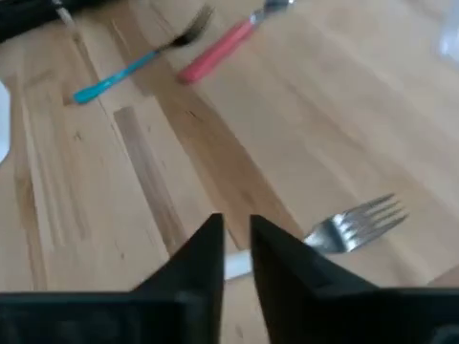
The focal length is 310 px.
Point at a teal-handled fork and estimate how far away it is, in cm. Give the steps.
Location: (91, 92)
Endpoints: (80, 104), (211, 15)
Size in the image = √((211 − 80)² + (104 − 15)²) = 158 px
Real size ≈ 17.8 cm
Depth = focal length × real size ÷ size in the image = 310 × 17.8 ÷ 158 = 34.9 cm
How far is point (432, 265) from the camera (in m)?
0.183
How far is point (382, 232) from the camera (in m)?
0.198
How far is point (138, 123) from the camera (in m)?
0.288
